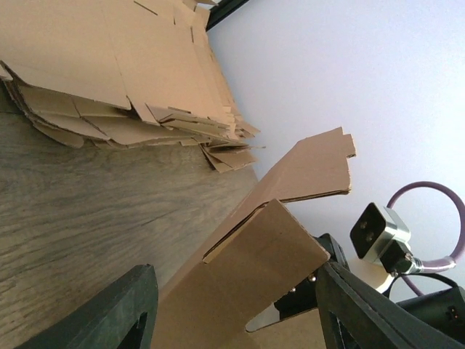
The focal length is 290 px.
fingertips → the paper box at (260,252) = 18 millimeters
